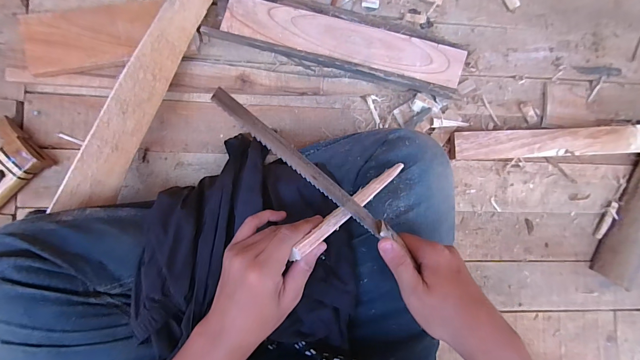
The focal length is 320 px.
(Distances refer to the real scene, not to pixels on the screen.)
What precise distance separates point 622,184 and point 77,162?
2.991 feet

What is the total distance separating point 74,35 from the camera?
0.49 m

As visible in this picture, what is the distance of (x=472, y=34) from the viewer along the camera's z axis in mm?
591

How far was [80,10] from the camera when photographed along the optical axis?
50.4 centimetres

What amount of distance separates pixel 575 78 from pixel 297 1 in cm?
53.3

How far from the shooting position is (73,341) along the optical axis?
308 mm

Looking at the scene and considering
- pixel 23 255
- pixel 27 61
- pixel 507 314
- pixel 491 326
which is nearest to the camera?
pixel 491 326

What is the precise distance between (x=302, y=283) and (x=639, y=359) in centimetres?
73.6

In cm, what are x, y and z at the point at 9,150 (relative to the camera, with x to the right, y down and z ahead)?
(-46.3, -4.4, 47.7)

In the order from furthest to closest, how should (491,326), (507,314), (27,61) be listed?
1. (507,314)
2. (27,61)
3. (491,326)

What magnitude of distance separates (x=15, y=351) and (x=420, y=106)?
1.973 ft

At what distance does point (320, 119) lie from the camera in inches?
21.98

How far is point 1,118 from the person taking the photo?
49.2cm

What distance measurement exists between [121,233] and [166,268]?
7.0 cm

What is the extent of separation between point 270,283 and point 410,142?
223 millimetres

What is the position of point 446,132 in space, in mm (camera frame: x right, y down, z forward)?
(227, -86, 573)

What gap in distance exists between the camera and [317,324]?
1.142 ft

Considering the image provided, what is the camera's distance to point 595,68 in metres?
0.61

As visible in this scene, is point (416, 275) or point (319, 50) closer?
point (416, 275)

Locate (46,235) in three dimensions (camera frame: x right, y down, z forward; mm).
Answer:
(-276, 56, 323)

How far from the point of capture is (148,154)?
20.84 inches

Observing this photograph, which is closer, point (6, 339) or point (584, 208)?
point (6, 339)

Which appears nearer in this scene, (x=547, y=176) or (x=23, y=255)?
(x=23, y=255)
